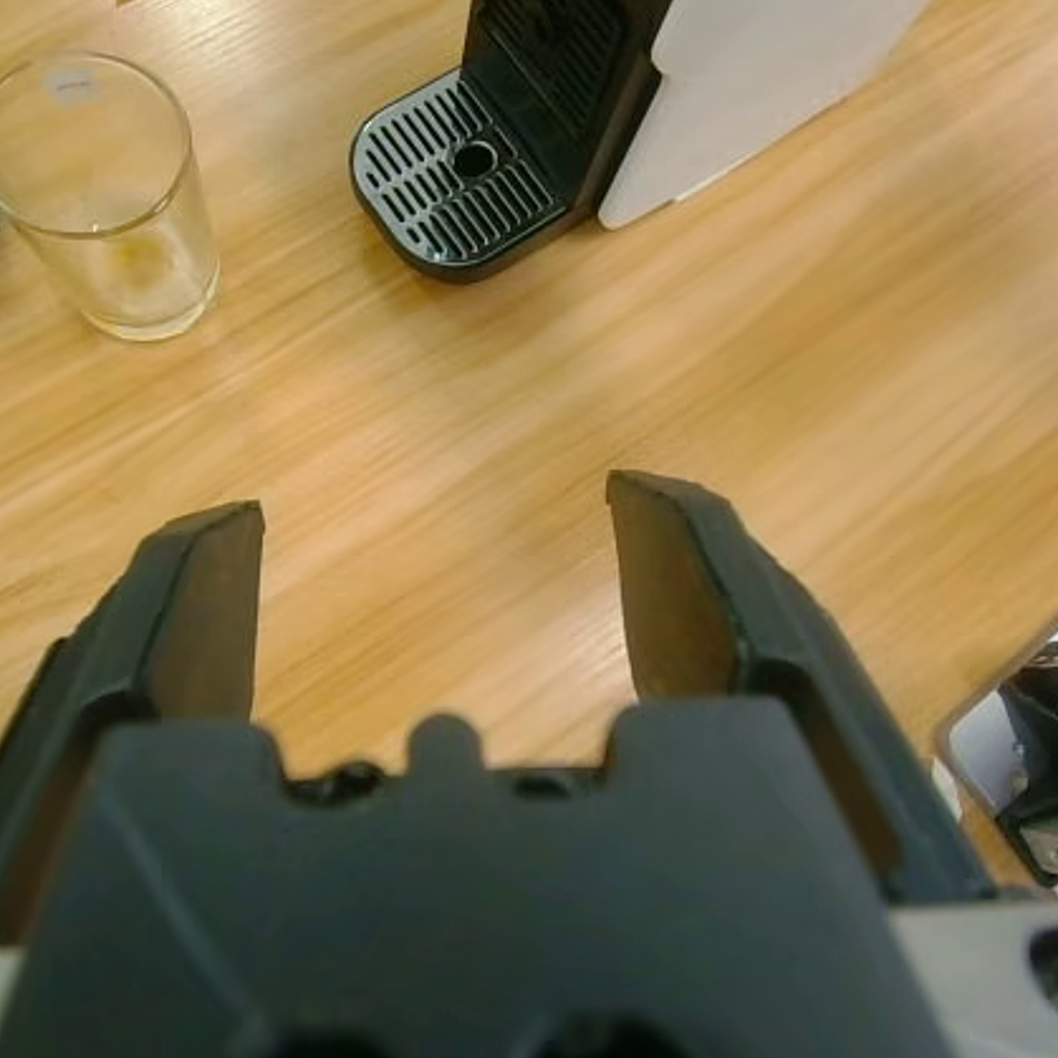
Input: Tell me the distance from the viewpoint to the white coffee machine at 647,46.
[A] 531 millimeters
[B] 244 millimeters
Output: B
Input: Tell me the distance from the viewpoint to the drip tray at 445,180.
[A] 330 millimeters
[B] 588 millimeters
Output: A
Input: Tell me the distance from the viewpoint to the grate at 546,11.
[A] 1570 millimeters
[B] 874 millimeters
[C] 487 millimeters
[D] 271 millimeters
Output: D
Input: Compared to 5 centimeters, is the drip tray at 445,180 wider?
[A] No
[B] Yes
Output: B
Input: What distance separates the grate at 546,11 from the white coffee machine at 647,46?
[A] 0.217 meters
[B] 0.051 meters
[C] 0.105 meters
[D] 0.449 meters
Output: B
